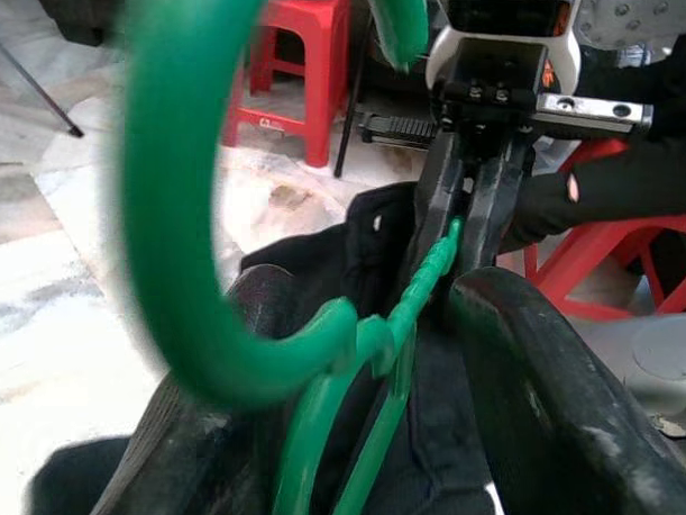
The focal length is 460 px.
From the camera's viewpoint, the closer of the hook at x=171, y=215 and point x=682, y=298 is the hook at x=171, y=215.
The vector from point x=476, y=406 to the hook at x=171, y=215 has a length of 0.06 metres.
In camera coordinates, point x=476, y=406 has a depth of 0.08 metres.
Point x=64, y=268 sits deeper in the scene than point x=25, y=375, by 0.15 metres.
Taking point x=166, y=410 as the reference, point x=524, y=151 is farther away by 0.11 metres.
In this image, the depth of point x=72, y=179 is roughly 1.18 metres.
